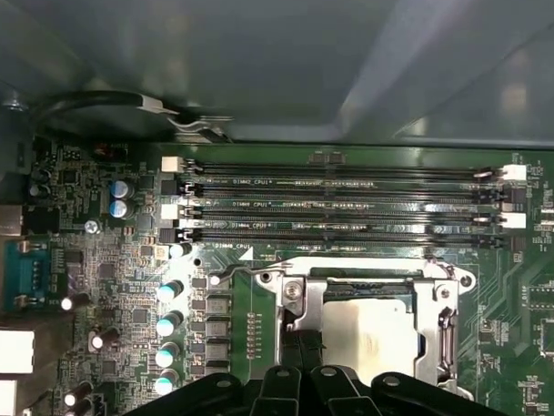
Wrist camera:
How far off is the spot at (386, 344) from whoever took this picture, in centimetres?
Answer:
About 16cm
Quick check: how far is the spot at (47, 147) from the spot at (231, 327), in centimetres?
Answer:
About 12cm
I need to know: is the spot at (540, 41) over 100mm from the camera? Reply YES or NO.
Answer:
NO
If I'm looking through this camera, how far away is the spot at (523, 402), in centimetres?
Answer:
About 17cm
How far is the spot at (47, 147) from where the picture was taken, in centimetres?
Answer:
About 17cm
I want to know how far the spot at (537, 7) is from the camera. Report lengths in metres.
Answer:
About 0.06m
